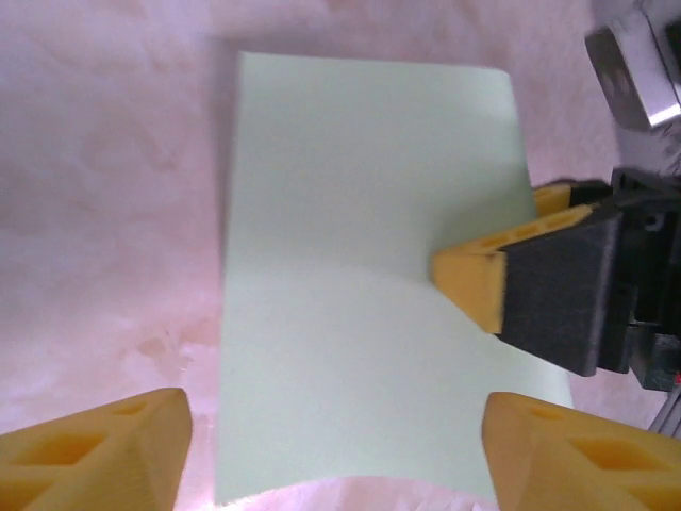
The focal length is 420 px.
Which one is less deep in the scene, the spot at pixel (x=427, y=152) or the spot at pixel (x=582, y=487)?
Answer:
The spot at pixel (x=582, y=487) is closer.
How far away from the viewer does the spot at pixel (x=542, y=275) sit?
Answer:
About 145 mm.
The spot at pixel (x=551, y=117) closer than the spot at pixel (x=271, y=439)? (yes/no)
Answer:
No
